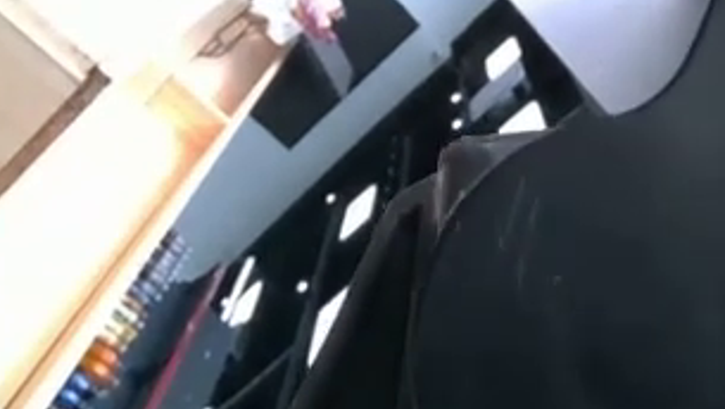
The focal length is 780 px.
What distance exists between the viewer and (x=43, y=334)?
1.067 metres

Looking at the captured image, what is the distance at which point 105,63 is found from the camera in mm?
727

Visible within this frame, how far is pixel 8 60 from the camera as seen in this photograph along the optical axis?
2.394ft

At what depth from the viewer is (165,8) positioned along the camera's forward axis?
883mm
